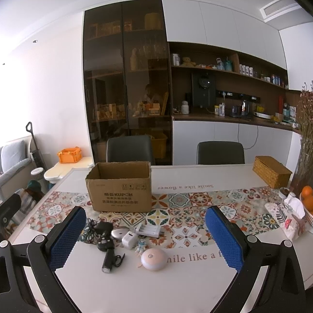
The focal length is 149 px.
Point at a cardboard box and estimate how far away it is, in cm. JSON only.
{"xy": [120, 190], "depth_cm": 50.0}
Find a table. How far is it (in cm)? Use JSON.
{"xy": [192, 289], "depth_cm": 25.9}
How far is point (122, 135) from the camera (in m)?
1.495
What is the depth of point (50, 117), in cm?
173.1
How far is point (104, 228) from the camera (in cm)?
44.7
